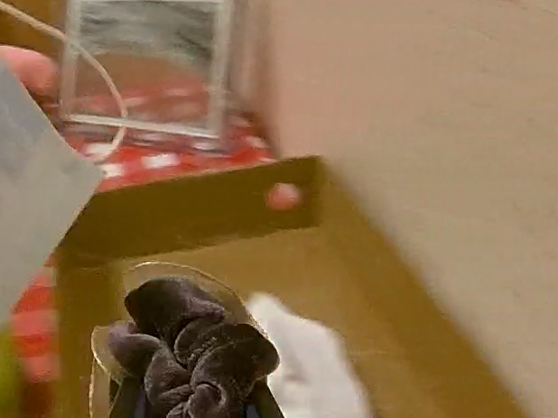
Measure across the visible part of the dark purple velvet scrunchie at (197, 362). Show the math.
Real span ≈ 3.2 cm
Edges: (144, 391), (275, 352)
Apparent span = sqrt((275 - 144)^2 + (391 - 352)^2) = 137 px
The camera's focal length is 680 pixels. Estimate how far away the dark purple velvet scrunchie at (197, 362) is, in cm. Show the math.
Depth = focal length * real span / apparent span = 680 * 3.2 / 137 = 15.9 cm
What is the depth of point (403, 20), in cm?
36.5
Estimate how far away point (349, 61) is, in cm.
45.9
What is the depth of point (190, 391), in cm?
14.3
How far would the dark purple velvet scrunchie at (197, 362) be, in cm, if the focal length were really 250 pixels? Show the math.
Depth = focal length * real span / apparent span = 250 * 3.2 / 137 = 5.8 cm
